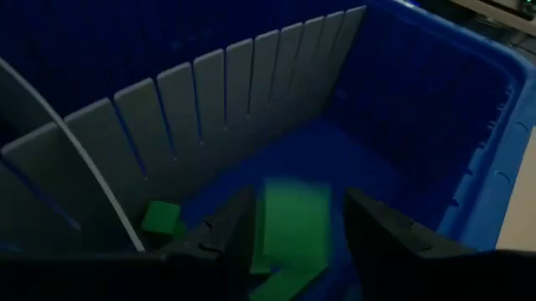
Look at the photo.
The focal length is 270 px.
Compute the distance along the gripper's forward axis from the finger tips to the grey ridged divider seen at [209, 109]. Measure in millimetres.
146

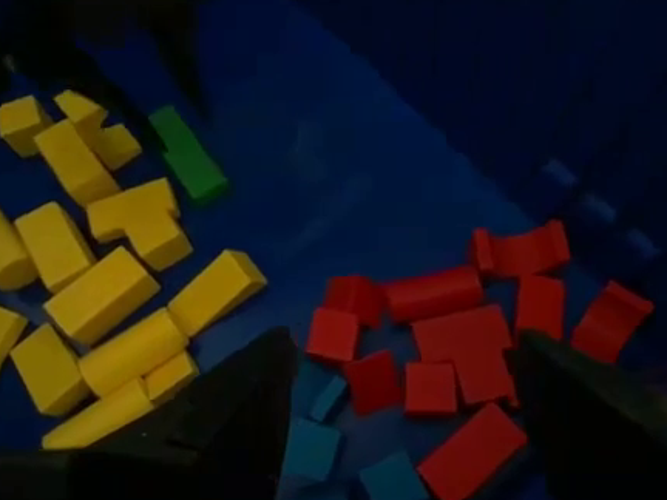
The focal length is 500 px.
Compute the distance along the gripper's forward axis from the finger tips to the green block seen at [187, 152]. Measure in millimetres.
288

